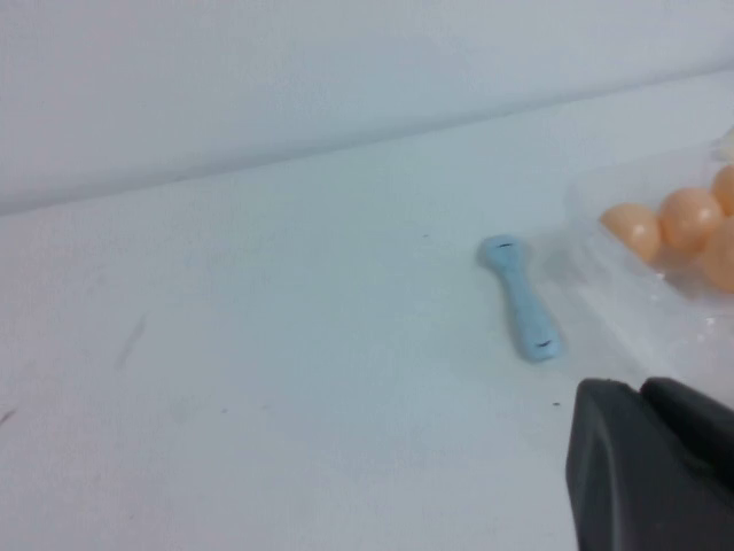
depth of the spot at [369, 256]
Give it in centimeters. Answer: Around 58.0 centimeters.
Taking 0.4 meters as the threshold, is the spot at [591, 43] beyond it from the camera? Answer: Yes
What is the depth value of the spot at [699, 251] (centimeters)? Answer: The camera is 46.3 centimeters from the spot at [699, 251].
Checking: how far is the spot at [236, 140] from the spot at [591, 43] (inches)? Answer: I get 15.3 inches.
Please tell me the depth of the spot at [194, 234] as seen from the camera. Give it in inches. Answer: The spot at [194, 234] sits about 26.6 inches away.
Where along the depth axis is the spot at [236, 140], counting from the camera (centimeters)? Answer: 73.5 centimeters or so.
